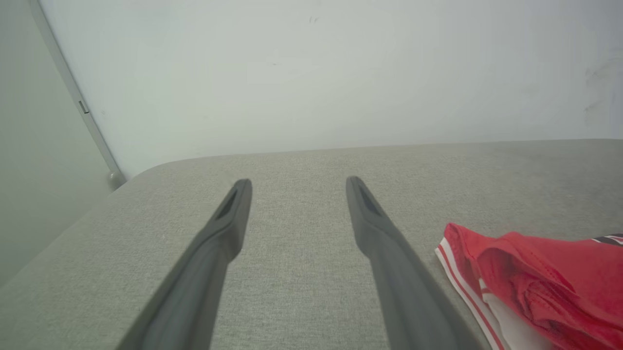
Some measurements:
- From this vantage point, how far off is point (268, 49) (centimeters)? A rough figure will do.
- ~58 cm
- Identify the one closer to the camera: point (492, 328) or point (319, 68).
- point (492, 328)
- Camera distance of point (116, 126) (centimeters)? A rough figure will do.
- ~70 cm
- please estimate depth for point (415, 212)
I need it in centimeters. A rough figure will do.
- ~29 cm
- Distance of point (283, 138) from the lens (centimeters)? A rough figure will do.
- ~69 cm
